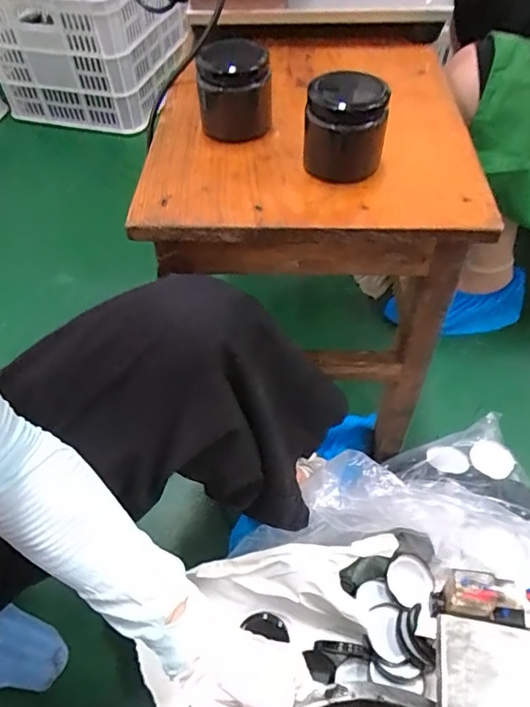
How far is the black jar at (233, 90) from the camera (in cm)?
47.5
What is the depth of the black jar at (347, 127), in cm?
43.4
